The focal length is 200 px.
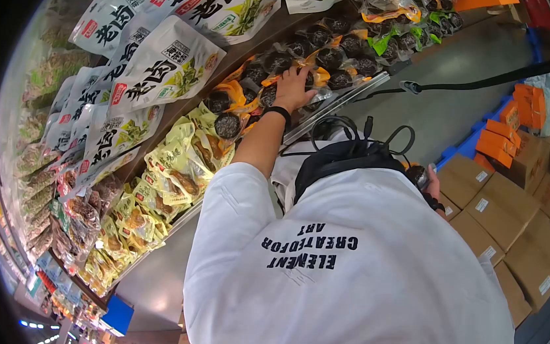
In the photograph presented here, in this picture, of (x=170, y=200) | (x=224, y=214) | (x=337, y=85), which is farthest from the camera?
(x=170, y=200)

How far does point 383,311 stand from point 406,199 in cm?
16.1

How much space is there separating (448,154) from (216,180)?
5.532 feet

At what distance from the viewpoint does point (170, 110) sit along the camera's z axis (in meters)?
0.503

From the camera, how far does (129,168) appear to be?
0.569 meters

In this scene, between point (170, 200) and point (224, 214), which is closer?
point (224, 214)

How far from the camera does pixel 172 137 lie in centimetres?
57.8

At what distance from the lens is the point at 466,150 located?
1.065 meters

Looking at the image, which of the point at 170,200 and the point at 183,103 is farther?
the point at 170,200

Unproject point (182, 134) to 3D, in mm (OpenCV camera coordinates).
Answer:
(-282, -113, 561)

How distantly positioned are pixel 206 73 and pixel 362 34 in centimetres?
47.0

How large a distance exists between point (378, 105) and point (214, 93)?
124.5 centimetres

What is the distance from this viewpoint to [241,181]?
295 mm

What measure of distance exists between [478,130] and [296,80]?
5.947ft

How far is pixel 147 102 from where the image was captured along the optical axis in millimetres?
348

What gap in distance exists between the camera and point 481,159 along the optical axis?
0.944 meters

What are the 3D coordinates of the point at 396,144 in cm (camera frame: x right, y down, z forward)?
(93.0, -22.2, 135.2)

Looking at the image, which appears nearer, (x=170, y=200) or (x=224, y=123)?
(x=224, y=123)

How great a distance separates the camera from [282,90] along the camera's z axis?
51.3 cm

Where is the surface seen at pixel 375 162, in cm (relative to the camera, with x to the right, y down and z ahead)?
(17.0, -1.7, 31.6)

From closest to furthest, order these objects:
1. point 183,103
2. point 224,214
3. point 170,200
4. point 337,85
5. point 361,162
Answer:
point 224,214 < point 361,162 < point 183,103 < point 337,85 < point 170,200

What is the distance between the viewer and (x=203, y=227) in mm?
250

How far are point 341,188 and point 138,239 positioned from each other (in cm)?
86.1
